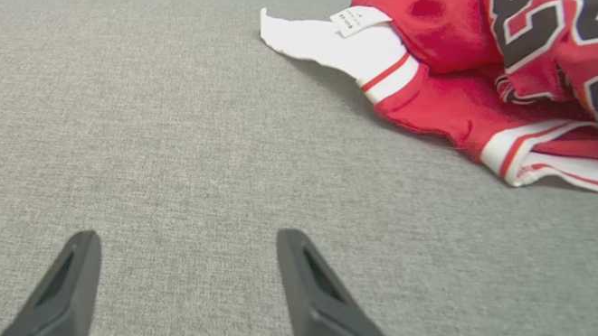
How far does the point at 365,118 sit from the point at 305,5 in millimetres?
202

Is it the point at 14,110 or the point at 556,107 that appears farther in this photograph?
the point at 556,107

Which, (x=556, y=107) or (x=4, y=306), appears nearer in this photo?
(x=4, y=306)

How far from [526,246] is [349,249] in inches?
3.10

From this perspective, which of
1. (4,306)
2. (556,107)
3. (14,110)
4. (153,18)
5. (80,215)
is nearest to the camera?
(4,306)

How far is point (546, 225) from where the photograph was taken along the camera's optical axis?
0.733 ft

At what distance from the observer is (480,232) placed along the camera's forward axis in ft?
0.694

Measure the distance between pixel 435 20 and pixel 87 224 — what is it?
0.778 feet

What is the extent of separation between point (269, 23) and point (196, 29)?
53 millimetres

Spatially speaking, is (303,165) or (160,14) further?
(160,14)

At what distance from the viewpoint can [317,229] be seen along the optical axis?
194 millimetres

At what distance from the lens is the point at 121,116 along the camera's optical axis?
0.750 ft

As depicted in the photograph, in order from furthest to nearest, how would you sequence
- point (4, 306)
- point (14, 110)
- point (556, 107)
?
point (556, 107)
point (14, 110)
point (4, 306)

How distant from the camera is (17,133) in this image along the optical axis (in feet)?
0.669

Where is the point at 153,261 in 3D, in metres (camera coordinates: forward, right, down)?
(0.166, -0.057, 0.037)

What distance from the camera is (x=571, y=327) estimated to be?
185 millimetres

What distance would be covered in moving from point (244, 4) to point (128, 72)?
17.2 cm

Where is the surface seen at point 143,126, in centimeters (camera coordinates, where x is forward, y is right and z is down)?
(22.5, -8.1, -2.3)

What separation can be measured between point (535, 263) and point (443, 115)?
0.300ft

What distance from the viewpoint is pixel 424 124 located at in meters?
0.252

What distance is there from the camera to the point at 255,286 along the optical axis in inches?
6.63

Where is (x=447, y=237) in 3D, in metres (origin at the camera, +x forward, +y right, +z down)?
(0.206, 0.062, 0.030)

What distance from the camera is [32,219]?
0.548 ft
